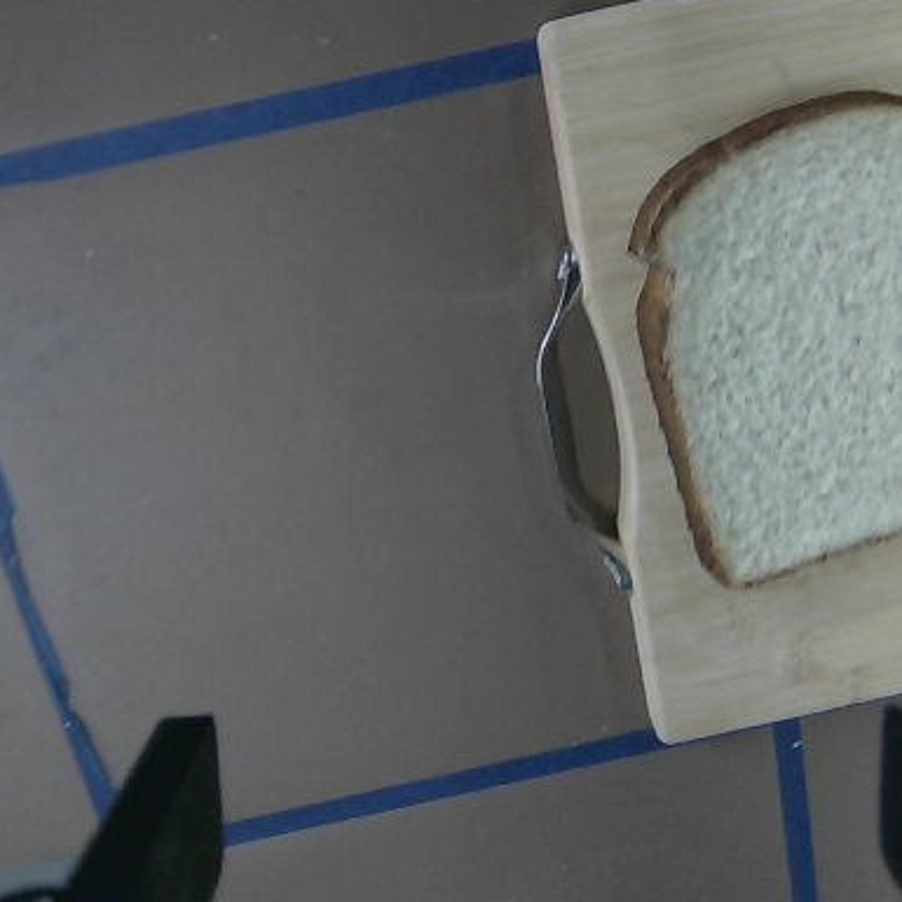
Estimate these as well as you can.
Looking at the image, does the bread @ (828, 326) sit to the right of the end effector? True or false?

true

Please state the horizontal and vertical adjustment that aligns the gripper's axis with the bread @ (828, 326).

9.4 centimetres to the right, 4.4 centimetres up

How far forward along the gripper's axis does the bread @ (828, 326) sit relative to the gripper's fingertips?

16.3 centimetres

